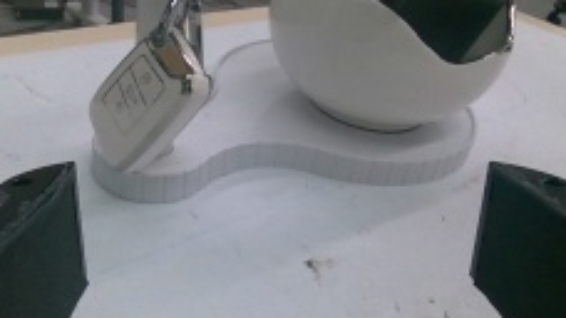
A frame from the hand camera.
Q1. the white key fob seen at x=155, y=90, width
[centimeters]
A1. 3.9

